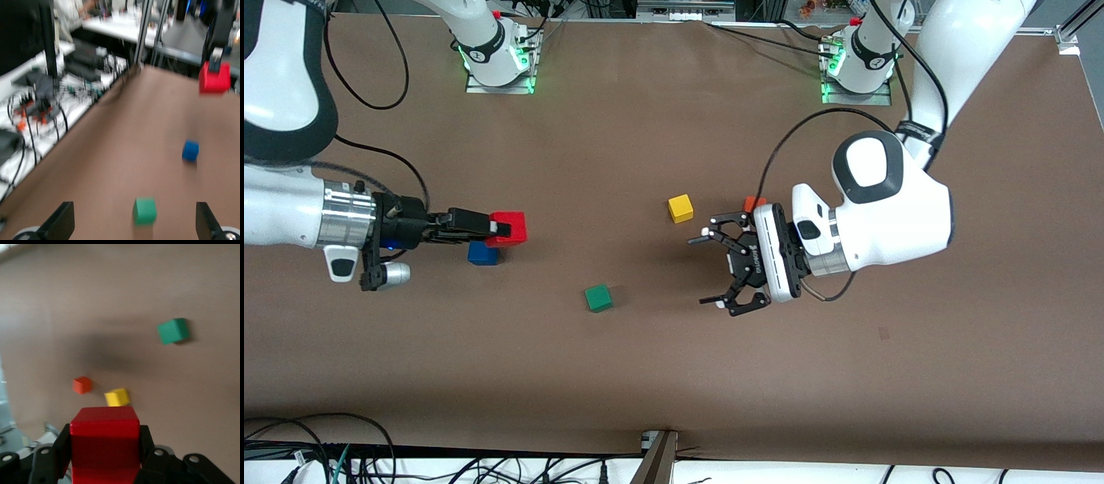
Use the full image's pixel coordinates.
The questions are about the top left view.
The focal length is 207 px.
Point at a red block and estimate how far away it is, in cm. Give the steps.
Location: (214, 78)
Edges: (198, 78), (230, 77)
Apparent size = sqrt((230 - 198)^2 + (78 - 77)^2) = 32 px
True size ≈ 5.3 cm
Distance from the camera = focal length * true size / apparent size = 207 * 5.3 / 32 = 34.3 cm
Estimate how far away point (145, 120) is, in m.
0.909
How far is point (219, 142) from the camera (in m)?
0.909
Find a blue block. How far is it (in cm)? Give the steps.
Location: (190, 150)
Edges: (187, 160), (194, 141)
Apparent size = sqrt((194 - 187)^2 + (160 - 141)^2) = 20 px
True size ≈ 7.6 cm
Distance from the camera = focal length * true size / apparent size = 207 * 7.6 / 20 = 78.7 cm
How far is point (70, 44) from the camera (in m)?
1.356
